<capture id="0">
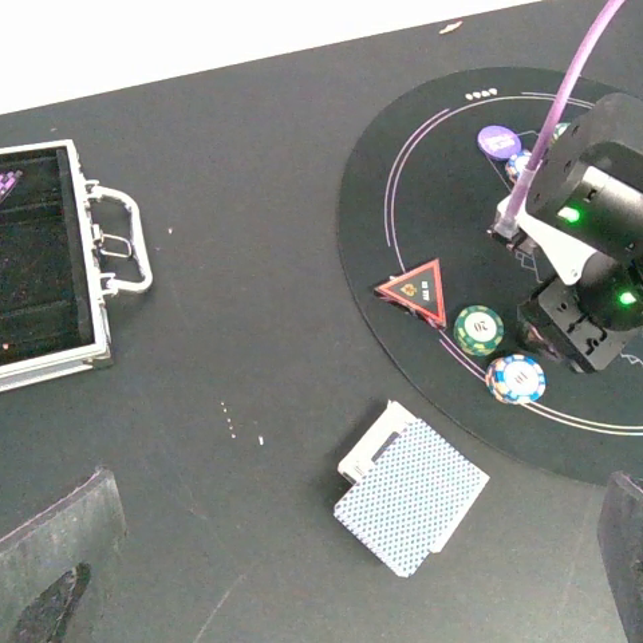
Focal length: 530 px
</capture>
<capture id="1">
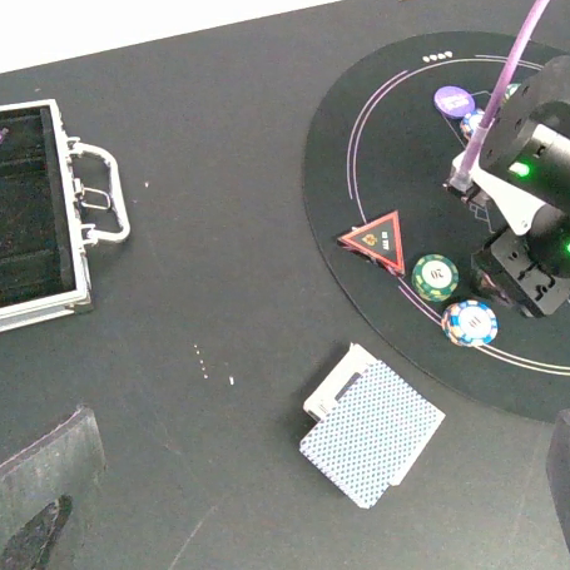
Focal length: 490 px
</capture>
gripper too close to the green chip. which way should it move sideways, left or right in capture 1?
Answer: left
